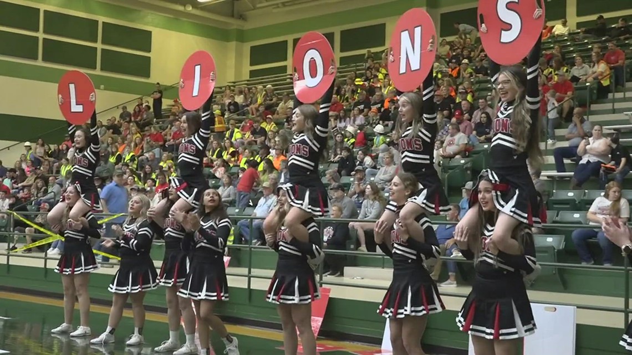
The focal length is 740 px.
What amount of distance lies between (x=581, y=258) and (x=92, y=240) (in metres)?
7.04

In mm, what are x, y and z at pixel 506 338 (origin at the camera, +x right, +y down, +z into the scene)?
(954, 809, 3697)

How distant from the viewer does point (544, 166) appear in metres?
10.3

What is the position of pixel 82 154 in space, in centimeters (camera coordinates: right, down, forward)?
(-229, -22, 724)

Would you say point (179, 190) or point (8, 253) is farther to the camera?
point (8, 253)

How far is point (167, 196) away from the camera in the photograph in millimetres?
6691

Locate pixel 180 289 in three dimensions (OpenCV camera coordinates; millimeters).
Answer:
(-1113, 920, 6059)

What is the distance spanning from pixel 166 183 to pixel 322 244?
5.30m

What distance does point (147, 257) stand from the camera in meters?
6.89

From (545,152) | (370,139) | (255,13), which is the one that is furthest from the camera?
(255,13)

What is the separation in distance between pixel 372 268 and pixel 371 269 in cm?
8

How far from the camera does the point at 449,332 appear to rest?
6.25m

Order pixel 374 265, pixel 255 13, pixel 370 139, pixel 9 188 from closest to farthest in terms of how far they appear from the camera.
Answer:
pixel 374 265, pixel 370 139, pixel 9 188, pixel 255 13

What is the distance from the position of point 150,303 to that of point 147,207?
2.49m

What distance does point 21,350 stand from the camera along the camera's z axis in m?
6.36

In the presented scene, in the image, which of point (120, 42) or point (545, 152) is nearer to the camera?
point (545, 152)

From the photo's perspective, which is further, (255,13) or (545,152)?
(255,13)

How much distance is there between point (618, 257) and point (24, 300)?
24.6 ft

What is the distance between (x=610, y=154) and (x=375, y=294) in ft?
11.8

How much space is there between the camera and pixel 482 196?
12.6ft

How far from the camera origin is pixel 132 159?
1619 centimetres

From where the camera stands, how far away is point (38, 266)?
1085cm

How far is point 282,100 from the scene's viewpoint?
60.4 feet
